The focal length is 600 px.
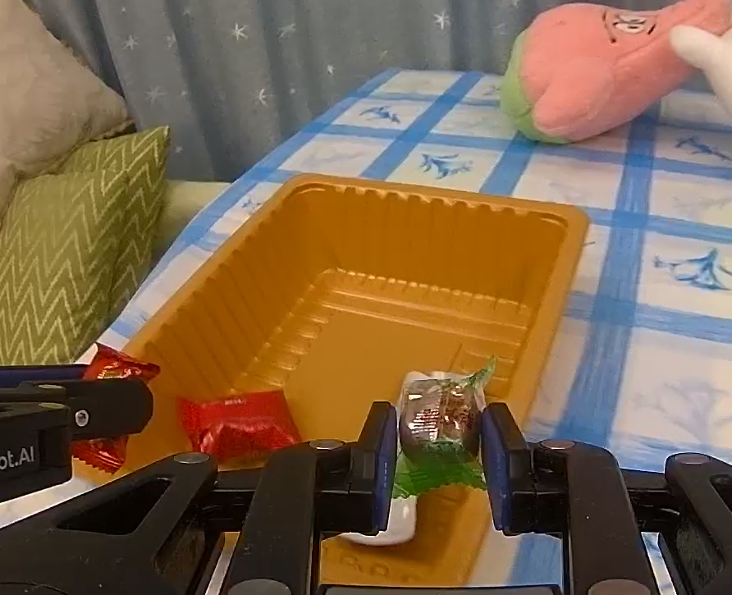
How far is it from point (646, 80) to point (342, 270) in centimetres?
32.1

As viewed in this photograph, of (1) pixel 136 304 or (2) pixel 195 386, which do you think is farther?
(1) pixel 136 304

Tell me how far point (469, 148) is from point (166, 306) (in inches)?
13.84

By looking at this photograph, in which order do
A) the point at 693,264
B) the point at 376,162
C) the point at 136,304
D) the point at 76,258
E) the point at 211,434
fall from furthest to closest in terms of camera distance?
the point at 76,258, the point at 376,162, the point at 136,304, the point at 693,264, the point at 211,434

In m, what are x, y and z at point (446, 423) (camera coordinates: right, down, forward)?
(0.017, 0.028, 0.134)

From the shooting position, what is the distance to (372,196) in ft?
1.351

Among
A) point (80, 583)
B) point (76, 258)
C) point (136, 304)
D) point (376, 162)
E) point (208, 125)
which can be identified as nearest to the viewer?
point (80, 583)

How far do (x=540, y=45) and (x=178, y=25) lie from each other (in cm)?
74.8

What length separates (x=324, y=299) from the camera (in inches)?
16.87

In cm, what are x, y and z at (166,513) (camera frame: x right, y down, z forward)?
(-2.8, 2.9, 7.7)

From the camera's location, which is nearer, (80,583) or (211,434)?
(80,583)

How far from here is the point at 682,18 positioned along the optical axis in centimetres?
44.5

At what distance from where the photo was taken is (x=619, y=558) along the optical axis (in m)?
0.062

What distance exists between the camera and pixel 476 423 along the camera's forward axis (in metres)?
0.133

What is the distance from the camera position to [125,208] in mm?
911

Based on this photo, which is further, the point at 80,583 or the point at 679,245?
the point at 679,245

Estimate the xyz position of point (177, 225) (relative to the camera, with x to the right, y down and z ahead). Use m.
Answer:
(-0.320, -0.118, 1.000)

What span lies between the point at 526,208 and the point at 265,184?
28.7 centimetres

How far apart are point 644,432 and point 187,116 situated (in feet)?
3.374

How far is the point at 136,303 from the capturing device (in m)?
0.449

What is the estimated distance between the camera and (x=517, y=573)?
25.3 cm

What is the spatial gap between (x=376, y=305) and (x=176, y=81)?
2.760 feet

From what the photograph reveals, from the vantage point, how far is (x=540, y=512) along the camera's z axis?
91 mm
